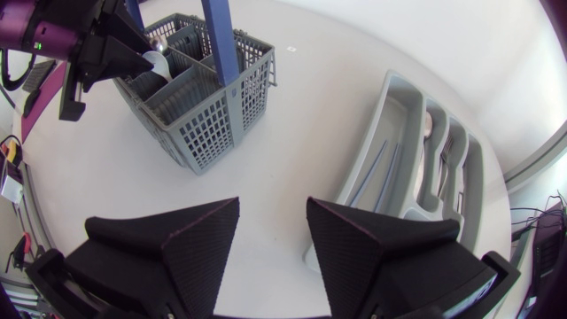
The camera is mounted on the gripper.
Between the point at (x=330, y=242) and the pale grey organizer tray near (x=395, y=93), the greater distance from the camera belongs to the pale grey organizer tray near (x=395, y=93).
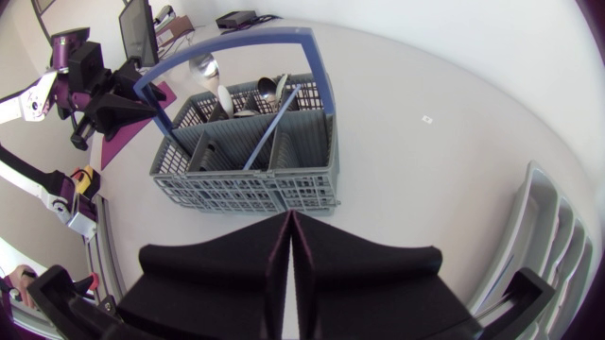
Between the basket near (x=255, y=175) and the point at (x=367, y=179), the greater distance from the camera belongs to the point at (x=367, y=179).
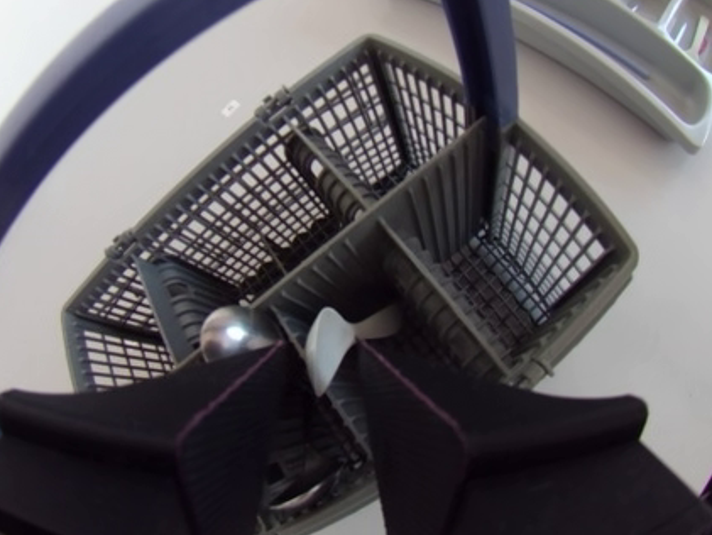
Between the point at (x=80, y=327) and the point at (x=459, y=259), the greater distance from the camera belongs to the point at (x=459, y=259).
